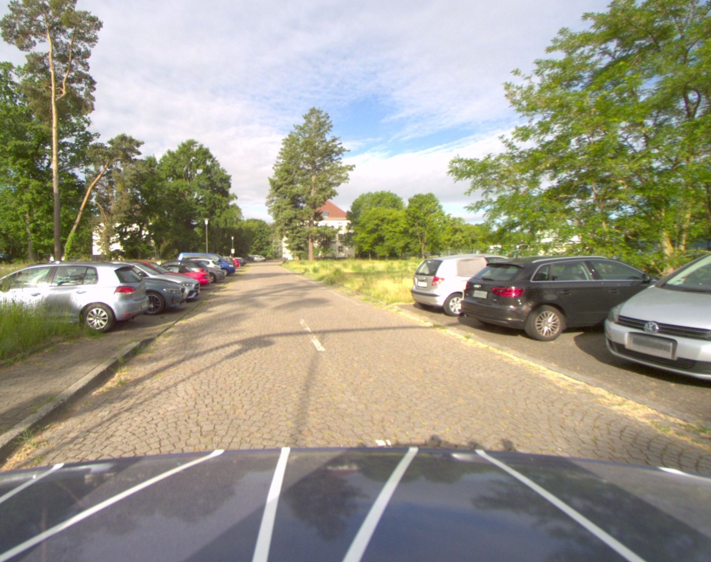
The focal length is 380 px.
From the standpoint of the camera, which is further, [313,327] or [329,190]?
[329,190]

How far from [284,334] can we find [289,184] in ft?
216

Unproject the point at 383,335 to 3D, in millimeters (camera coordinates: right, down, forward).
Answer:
(466, 1099, 7963)

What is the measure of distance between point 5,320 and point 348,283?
575 inches

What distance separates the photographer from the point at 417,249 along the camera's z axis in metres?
66.5

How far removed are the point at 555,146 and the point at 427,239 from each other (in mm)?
53693

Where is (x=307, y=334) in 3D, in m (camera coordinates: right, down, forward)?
(-1.06, 1.11, 7.82)

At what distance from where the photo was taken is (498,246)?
14.8 metres

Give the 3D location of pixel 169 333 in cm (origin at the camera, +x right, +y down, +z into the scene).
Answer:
(-426, 122, 807)

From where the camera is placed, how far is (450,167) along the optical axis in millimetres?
13600

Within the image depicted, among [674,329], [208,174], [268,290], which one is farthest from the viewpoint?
[208,174]

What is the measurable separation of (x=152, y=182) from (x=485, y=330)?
64.9 meters

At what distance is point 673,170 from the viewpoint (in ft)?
39.6

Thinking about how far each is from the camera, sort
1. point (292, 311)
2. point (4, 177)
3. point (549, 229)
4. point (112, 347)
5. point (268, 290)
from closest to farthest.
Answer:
1. point (112, 347)
2. point (292, 311)
3. point (549, 229)
4. point (268, 290)
5. point (4, 177)

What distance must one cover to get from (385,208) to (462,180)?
2651 inches

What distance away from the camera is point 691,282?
6111 millimetres

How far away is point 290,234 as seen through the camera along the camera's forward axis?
234 feet

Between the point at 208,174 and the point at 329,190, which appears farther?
the point at 208,174

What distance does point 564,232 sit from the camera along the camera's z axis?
11626 millimetres

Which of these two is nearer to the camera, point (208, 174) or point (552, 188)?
point (552, 188)

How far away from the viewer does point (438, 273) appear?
971 centimetres

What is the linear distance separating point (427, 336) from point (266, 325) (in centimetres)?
362

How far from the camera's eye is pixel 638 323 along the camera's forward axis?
545 centimetres
